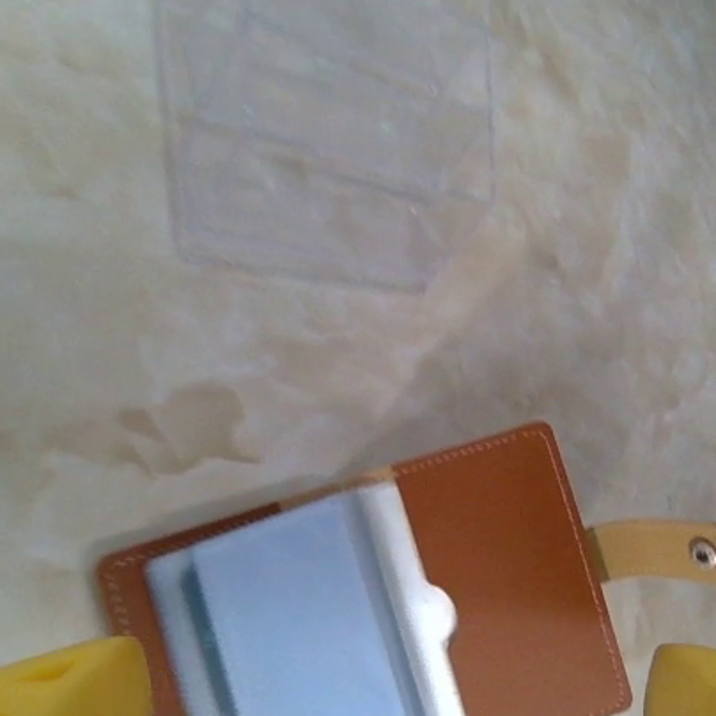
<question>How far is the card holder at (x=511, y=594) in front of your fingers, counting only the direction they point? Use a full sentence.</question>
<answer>The approach depth from the fingertips to the card holder at (x=511, y=594) is about 0.116 m.</answer>
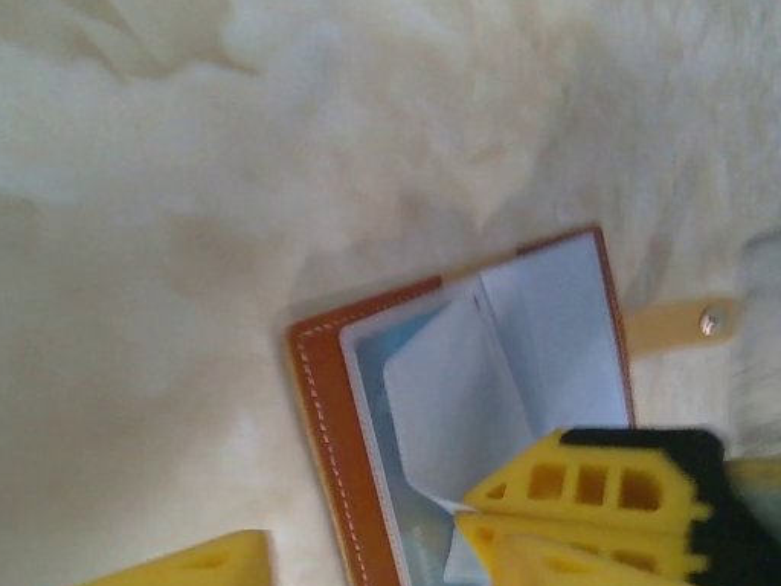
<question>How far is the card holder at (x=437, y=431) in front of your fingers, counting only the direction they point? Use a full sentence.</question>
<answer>The approach depth from the fingertips to the card holder at (x=437, y=431) is about 0.076 m.</answer>
